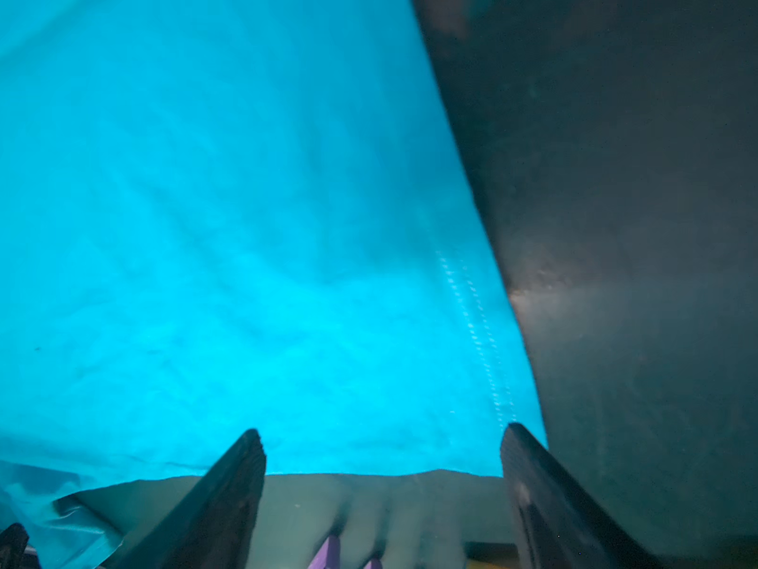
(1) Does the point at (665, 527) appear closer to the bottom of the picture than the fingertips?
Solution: Yes.
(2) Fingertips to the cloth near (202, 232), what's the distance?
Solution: Around 10.4 centimeters, I'd say.
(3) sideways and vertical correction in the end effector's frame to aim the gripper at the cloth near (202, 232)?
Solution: It's 7.1 centimeters left and 4.0 centimeters up in the gripper's frame.
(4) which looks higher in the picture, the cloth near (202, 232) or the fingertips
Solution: The cloth near (202, 232) is higher in the picture.
